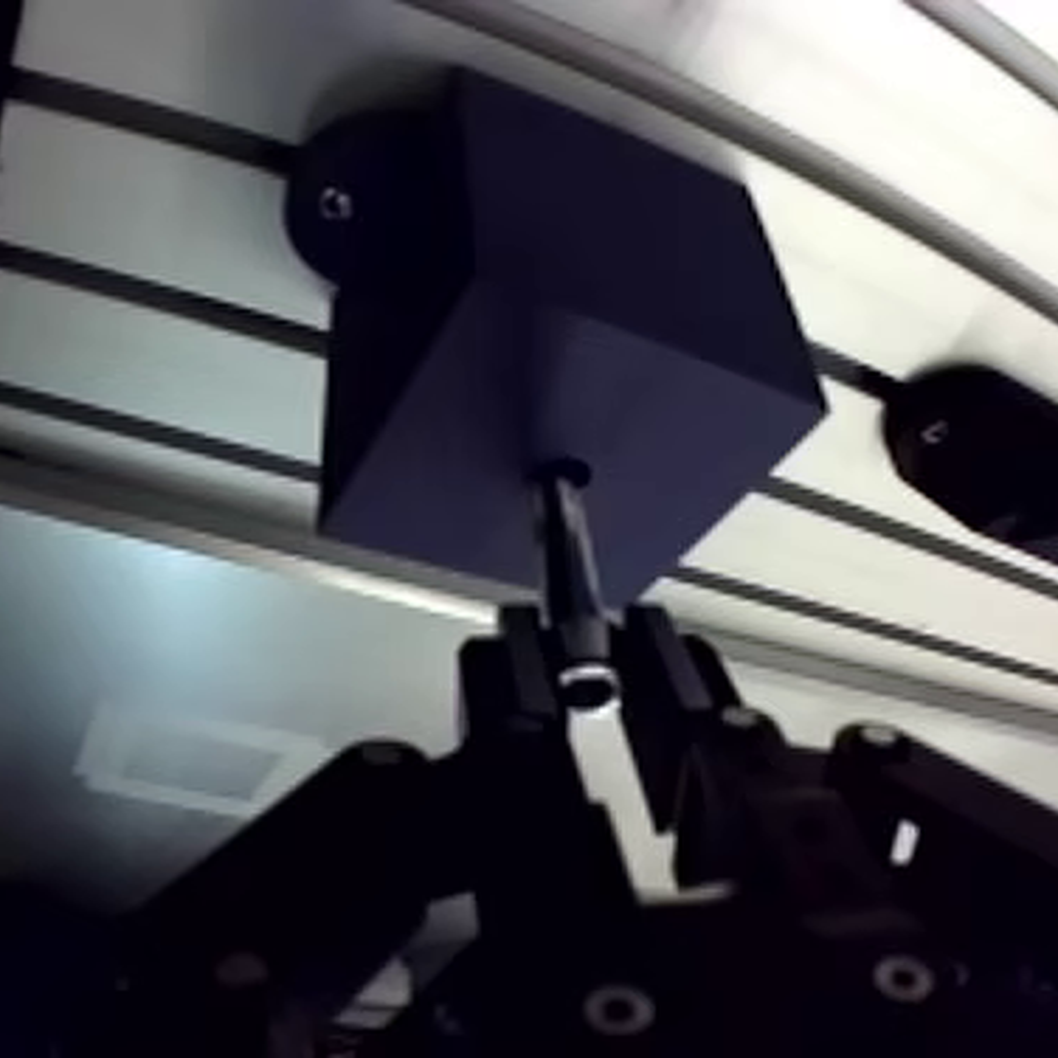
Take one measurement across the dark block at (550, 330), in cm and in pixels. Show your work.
Physical span: about 9.7 cm
Opposite edges: (490, 575), (601, 127)
Span in pixels = sqrt((601 - 490)^2 + (575 - 127)^2) = 462 px
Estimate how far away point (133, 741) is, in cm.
43.4
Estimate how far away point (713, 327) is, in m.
0.19
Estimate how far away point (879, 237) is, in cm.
23.6
